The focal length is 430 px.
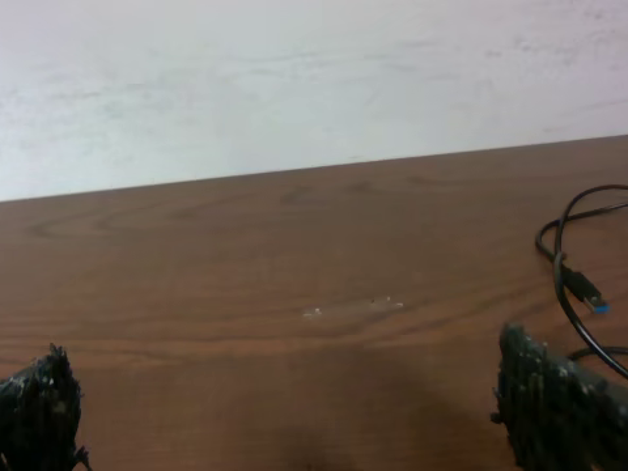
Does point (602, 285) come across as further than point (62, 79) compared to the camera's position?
No

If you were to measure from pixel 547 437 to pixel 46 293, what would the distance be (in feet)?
1.479

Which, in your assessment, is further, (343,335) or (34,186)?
(34,186)

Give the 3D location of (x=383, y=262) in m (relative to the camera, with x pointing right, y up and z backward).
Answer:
(0.066, -0.026, -0.414)

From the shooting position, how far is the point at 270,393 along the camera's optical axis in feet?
0.966

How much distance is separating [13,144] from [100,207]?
0.520 ft

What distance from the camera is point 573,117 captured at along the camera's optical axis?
2.028 ft

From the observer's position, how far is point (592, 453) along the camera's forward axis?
0.073 m

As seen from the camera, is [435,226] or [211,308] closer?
[211,308]

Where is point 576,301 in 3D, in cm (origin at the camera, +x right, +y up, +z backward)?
(20.8, -5.3, -35.6)

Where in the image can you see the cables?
[590,291]

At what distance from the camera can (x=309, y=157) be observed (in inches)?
24.30

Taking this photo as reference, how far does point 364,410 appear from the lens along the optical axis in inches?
11.04

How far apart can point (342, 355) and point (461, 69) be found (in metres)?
0.431

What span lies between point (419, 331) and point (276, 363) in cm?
11.3

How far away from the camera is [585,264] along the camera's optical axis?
15.45 inches

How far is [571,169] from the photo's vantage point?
0.555m

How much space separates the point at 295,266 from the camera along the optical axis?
16.52 inches
